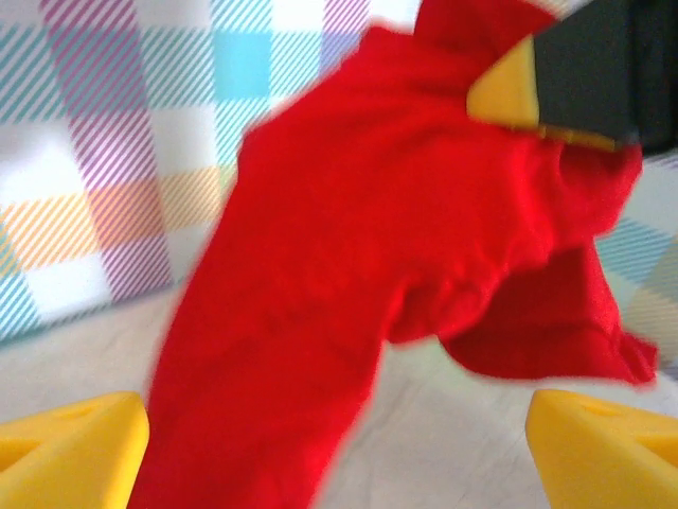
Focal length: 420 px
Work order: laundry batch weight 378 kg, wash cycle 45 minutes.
Of the point at (102,120) and the point at (122,259), which one is farther from the camera? The point at (122,259).
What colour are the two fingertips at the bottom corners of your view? Yellow
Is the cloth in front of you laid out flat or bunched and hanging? Bunched and hanging
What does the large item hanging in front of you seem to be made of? Soft fabric
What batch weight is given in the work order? 378 kg
I want to know how far the red shirt at (360,265) is from the camera. 164 millimetres.
